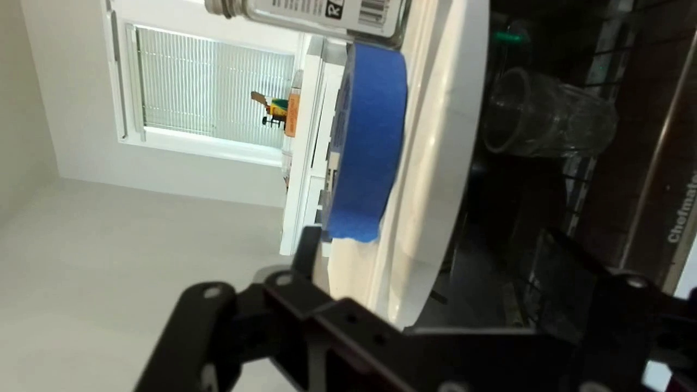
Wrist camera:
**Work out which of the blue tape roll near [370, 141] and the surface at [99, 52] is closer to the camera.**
Of the blue tape roll near [370, 141] and the surface at [99, 52], the shallower in depth is the blue tape roll near [370, 141].

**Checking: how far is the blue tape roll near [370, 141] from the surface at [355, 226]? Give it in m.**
Going straight from the blue tape roll near [370, 141] to the surface at [355, 226] covers 0.043m.

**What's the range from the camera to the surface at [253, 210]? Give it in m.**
Relative to the camera, the surface at [253, 210] sits at a depth of 2.464m.

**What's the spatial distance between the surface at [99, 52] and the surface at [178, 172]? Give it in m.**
Measured point to point, the surface at [99, 52] and the surface at [178, 172] are 0.726m apart.

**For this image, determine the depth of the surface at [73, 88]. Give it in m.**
The distance from the camera to the surface at [73, 88] comes out to 2.067m.

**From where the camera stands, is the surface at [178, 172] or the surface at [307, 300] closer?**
For the surface at [178, 172] versus the surface at [307, 300], closer to the camera is the surface at [307, 300].

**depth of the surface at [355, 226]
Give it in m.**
In this image, the depth of the surface at [355, 226] is roughly 0.200m.

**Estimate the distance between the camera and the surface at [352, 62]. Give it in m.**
The surface at [352, 62] lies at roughly 0.205m from the camera.

